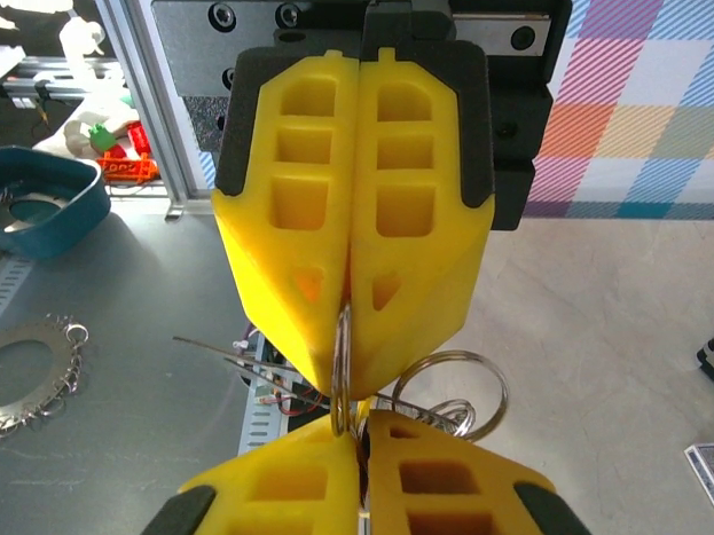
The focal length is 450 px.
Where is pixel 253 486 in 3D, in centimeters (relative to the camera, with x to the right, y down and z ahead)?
(-1.5, 3.3, 6.7)

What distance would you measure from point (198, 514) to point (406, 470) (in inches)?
1.23

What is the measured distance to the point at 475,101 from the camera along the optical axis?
0.087m

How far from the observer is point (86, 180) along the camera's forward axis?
0.688 m

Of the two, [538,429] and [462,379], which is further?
[462,379]

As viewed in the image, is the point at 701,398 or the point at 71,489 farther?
the point at 701,398

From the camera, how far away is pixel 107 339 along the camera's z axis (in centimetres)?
54.6

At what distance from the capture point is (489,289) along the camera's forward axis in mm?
608

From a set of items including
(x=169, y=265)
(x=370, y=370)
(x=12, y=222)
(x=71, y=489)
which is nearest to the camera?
(x=370, y=370)

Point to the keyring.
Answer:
[340,370]

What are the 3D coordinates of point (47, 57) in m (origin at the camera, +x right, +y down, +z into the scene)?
(-0.722, -0.490, 1.040)

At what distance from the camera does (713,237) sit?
68.2 centimetres

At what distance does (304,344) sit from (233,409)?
46.0cm

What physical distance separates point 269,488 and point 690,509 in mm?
523

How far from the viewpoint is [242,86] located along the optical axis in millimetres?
90

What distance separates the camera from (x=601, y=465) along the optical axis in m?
0.452

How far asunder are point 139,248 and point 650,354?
2.281ft

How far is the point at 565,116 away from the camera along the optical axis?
0.642 m
